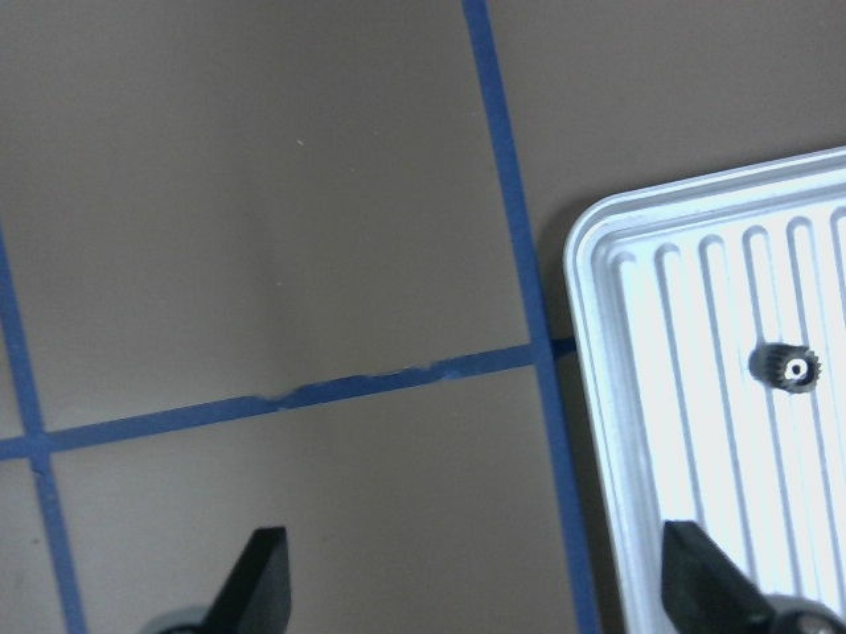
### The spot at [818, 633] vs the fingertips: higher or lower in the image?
lower

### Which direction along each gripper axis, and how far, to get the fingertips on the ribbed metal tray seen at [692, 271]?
right: 109 millimeters, up: 68 millimeters, forward: 125 millimeters

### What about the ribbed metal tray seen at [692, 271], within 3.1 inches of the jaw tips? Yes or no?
no

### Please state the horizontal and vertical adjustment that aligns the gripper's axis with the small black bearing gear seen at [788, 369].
right: 148 millimeters, up: 25 millimeters

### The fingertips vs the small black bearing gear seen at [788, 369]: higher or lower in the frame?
lower

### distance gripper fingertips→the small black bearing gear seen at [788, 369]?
188 millimeters

